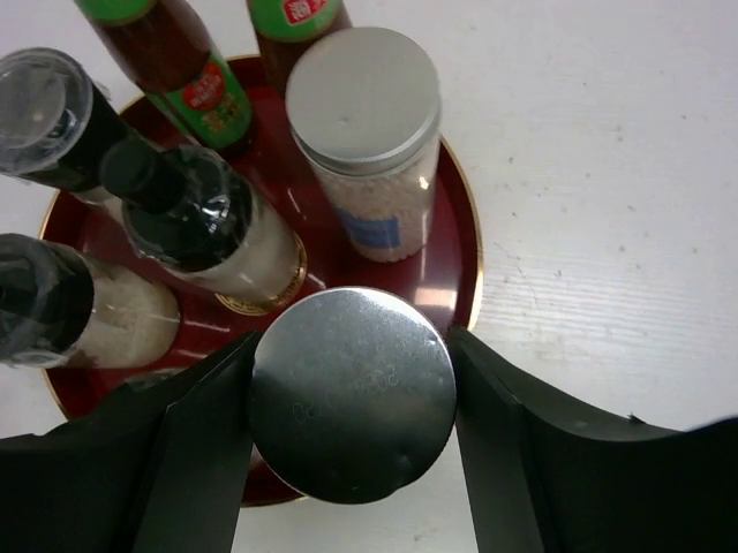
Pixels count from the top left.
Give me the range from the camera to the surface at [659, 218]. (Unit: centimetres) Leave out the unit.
29.8

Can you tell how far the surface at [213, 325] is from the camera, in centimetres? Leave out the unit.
31.1

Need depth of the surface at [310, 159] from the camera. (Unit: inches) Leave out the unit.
7.0

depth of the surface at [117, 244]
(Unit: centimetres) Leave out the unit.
33.0

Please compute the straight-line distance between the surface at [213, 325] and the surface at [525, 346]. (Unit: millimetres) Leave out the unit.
208

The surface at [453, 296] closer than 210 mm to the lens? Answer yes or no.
no

